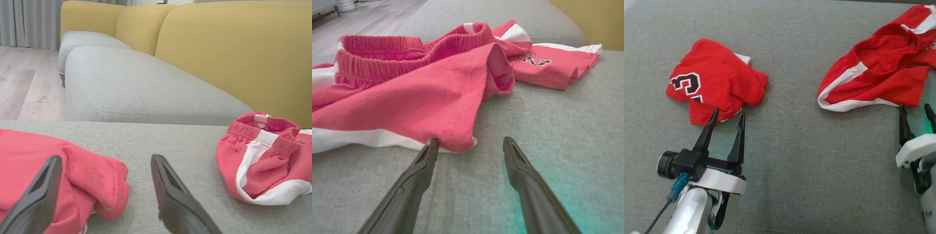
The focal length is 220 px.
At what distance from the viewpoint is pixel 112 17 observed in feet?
8.607

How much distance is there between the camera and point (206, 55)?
1.129 metres

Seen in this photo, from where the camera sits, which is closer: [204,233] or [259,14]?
[204,233]

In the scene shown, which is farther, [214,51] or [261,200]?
[214,51]

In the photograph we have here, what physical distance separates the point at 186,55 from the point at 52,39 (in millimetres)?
2696

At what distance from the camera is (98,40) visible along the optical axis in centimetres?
183.3

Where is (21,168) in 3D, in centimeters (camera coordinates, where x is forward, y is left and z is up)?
(14.6, 9.8, -3.7)

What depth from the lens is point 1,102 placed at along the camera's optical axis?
1.229 metres

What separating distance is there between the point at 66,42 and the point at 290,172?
1.775 m

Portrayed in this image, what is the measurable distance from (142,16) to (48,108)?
1.107 metres

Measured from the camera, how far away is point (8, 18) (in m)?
2.883

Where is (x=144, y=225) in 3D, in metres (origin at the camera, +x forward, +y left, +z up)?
(0.191, 0.009, -0.096)

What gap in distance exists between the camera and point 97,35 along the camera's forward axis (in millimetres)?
2183

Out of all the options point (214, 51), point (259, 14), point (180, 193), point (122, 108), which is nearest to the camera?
point (180, 193)

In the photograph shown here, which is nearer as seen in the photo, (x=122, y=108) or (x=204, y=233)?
(x=204, y=233)

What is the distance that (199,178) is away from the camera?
0.273 metres

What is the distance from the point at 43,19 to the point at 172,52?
257.4 centimetres

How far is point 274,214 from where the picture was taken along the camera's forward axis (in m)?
0.247

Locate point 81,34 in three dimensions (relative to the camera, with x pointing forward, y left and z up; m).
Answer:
(2.066, 0.678, 0.762)

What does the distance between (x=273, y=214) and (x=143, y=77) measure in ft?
2.028

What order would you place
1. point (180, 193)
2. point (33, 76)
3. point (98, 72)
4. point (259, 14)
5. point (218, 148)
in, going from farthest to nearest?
1. point (33, 76)
2. point (259, 14)
3. point (98, 72)
4. point (218, 148)
5. point (180, 193)

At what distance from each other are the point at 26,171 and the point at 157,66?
0.935m

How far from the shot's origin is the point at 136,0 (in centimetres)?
308.3
